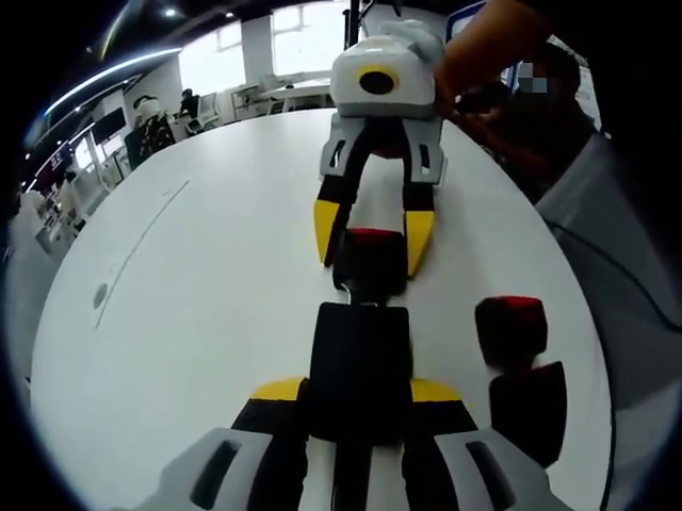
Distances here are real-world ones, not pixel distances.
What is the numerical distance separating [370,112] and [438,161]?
6.6 cm

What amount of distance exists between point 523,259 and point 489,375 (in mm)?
133

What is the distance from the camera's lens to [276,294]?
0.163 metres

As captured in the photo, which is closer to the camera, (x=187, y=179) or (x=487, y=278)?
(x=487, y=278)

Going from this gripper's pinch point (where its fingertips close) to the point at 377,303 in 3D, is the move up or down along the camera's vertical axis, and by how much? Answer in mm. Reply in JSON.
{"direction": "up", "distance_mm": 38}

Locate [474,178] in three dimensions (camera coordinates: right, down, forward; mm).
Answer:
(183, -142, 279)

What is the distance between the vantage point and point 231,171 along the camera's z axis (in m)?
0.302

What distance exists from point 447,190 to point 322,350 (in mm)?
245

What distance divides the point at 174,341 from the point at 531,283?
1.041 feet

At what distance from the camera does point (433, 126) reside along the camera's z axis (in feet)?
0.467

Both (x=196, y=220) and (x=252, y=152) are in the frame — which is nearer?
(x=196, y=220)

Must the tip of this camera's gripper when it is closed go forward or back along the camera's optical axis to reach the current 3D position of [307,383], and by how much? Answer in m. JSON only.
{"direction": "back", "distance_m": 0.020}

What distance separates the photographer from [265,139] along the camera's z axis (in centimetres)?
39.4

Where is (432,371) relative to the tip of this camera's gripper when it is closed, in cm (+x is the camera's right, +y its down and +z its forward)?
(4.7, 0.3, 1.1)

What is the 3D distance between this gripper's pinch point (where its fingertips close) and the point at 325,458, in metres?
0.053

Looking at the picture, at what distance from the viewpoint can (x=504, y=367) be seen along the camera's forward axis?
0.121 metres

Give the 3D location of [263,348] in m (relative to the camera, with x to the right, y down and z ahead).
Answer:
(-0.059, 0.050, 0.137)

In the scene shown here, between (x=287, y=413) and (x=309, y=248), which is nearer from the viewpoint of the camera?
(x=287, y=413)

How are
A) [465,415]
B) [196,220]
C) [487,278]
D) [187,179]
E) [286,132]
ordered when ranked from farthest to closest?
[286,132], [187,179], [196,220], [487,278], [465,415]

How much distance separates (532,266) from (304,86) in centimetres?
195.6

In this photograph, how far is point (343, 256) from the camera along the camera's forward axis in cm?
15.1

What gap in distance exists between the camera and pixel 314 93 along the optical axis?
1343mm

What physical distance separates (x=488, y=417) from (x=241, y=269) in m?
0.219

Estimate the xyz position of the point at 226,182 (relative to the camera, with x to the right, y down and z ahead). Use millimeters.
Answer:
(-188, -136, 280)

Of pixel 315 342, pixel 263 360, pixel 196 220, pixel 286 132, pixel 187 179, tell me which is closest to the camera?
pixel 315 342

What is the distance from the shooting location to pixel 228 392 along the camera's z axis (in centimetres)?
11.6

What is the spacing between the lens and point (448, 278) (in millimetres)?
170
